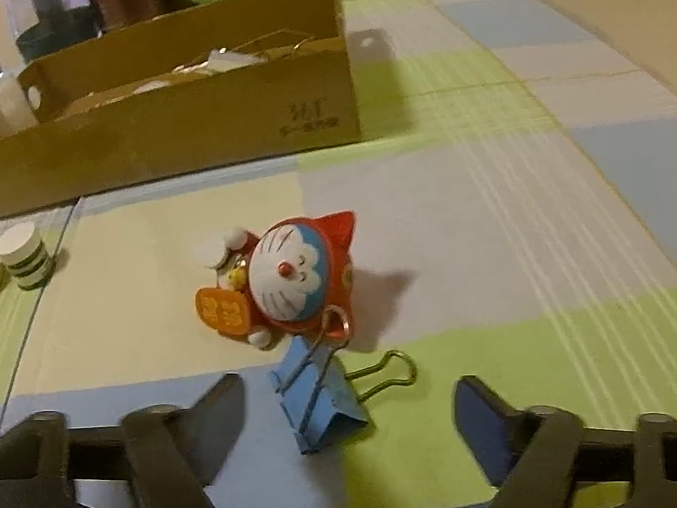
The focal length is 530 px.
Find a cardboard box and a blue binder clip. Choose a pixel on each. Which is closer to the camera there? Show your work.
Cardboard box: pixel (289, 103), depth ≈ 30.7 cm
Blue binder clip: pixel (321, 402), depth ≈ 18.0 cm
Comparison: 18.0 < 30.7
Closer to the camera: blue binder clip
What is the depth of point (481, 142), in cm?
31.3
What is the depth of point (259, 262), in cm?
20.4
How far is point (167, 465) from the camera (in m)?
0.07
